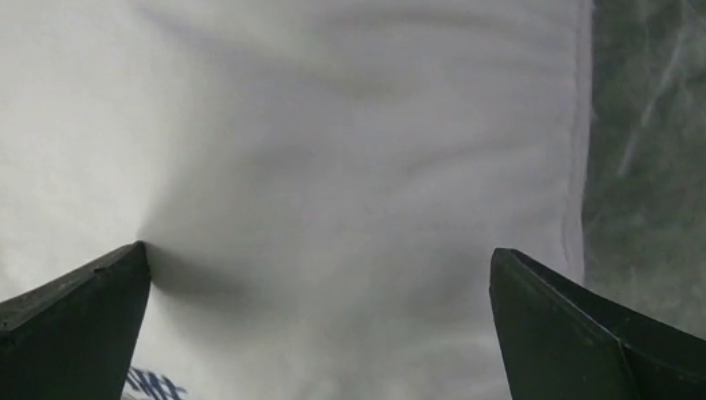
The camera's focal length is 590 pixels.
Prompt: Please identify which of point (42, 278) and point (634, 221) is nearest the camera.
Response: point (42, 278)

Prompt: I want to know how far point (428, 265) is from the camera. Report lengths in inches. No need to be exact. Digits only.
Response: 6

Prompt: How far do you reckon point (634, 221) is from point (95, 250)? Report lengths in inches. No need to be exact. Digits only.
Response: 11

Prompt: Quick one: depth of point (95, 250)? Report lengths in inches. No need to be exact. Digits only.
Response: 6

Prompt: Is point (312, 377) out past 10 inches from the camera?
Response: No.

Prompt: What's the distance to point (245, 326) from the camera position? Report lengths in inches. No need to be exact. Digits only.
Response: 6

